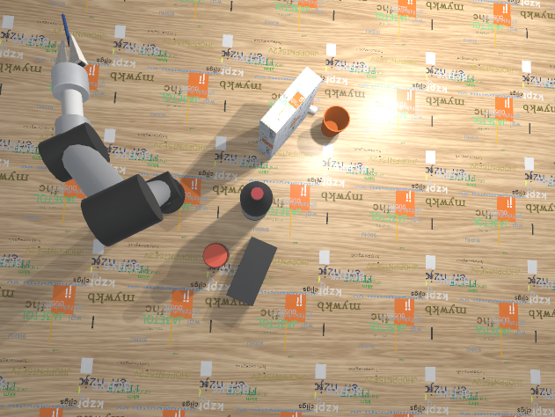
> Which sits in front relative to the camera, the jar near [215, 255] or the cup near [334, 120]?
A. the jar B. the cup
A.
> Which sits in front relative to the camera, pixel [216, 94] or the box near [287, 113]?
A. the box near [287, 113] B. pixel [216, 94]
A.
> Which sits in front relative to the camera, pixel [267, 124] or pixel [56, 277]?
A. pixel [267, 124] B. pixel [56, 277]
A.
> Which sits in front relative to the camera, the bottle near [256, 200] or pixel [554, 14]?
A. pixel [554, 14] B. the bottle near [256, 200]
B.
